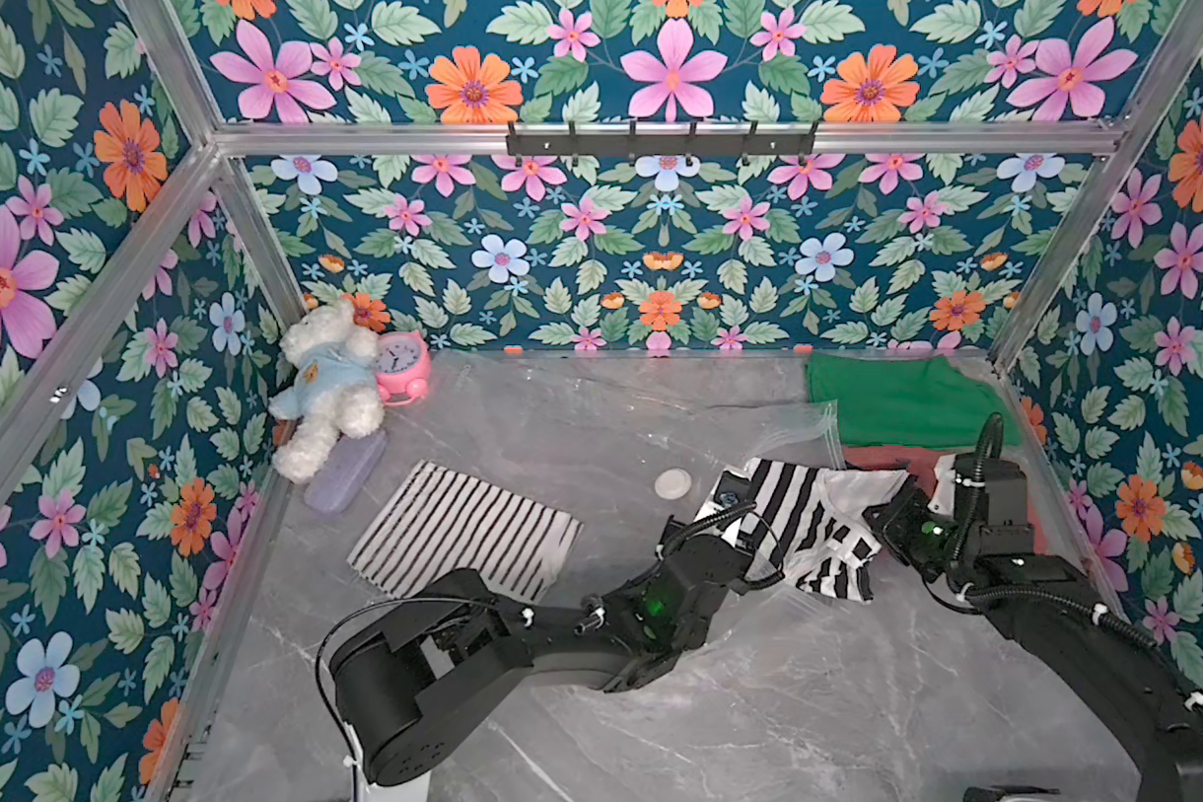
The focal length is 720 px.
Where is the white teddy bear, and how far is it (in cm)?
(332, 391), 107.6 cm
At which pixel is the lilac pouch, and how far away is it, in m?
(354, 460), 1.047 m
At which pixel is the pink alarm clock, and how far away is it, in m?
(400, 360), 1.189 m
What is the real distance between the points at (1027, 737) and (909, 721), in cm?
13.3
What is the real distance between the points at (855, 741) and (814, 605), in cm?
15.9
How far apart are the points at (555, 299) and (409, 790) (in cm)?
78.6
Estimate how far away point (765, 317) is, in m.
1.210
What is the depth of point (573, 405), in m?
1.161
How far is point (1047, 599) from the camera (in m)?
0.586
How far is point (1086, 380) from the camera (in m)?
1.059
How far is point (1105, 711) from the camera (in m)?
0.517
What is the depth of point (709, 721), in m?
0.855
